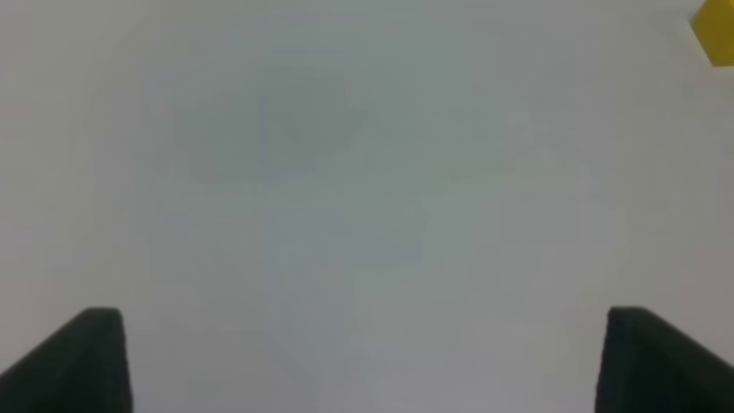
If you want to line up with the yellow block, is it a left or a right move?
I'd say right.
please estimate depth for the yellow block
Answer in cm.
The camera is 47.1 centimetres from the yellow block.
